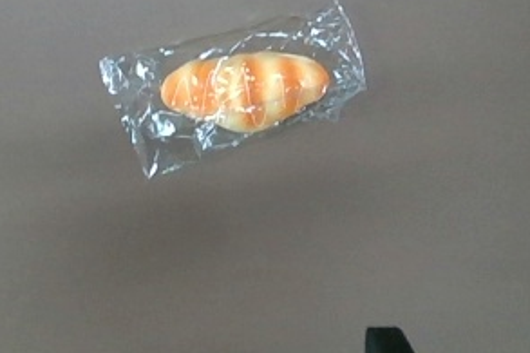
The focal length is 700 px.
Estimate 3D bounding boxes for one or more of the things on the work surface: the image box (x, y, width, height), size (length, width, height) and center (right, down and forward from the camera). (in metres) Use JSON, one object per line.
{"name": "plastic wrapped bread", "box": [99, 0, 266, 177], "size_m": [0.200, 0.100, 0.024], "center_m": [-0.020, -0.068, 0.553]}

